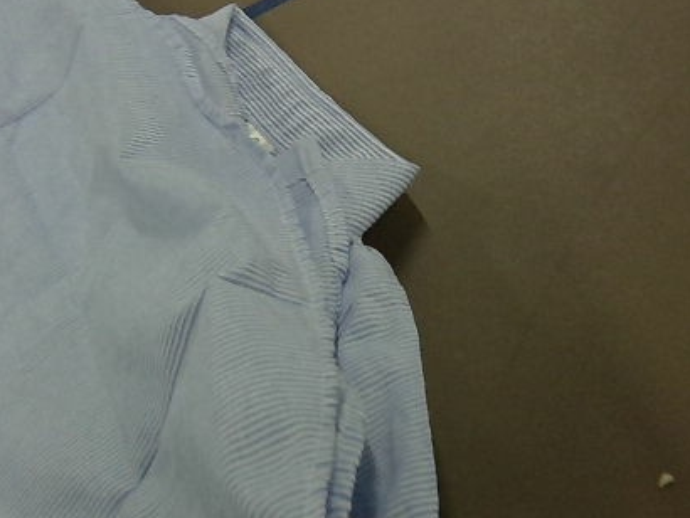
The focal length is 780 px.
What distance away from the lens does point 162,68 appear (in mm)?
359

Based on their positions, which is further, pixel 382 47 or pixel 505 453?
pixel 382 47

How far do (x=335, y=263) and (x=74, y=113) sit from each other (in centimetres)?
15.7

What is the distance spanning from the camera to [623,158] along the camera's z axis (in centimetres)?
32.9

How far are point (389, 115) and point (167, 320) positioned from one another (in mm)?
155

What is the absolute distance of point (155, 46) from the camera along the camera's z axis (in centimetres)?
36.8

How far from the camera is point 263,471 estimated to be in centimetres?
20.7

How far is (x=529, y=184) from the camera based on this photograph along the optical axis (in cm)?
33.6

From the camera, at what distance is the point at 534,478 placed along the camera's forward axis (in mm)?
288

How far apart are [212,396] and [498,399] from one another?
0.395 ft

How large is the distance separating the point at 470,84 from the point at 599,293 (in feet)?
0.381

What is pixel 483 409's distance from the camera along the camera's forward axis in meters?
0.303

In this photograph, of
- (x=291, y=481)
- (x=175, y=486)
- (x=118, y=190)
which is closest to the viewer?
(x=291, y=481)

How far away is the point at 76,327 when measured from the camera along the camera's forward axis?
0.313 m

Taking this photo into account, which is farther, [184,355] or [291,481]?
[184,355]

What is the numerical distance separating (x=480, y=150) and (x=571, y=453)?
135 millimetres

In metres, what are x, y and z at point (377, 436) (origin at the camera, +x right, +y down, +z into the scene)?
(0.010, 0.056, 0.246)

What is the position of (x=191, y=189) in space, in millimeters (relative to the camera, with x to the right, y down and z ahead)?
(-62, -28, 309)

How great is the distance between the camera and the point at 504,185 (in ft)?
1.113

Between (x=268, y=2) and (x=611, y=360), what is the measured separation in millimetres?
259

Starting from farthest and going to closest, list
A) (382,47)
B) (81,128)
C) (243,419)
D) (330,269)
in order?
(382,47)
(81,128)
(330,269)
(243,419)

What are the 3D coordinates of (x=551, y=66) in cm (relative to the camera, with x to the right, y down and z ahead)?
(9.1, -8.6, 35.7)

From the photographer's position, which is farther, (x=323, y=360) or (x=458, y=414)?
(x=458, y=414)
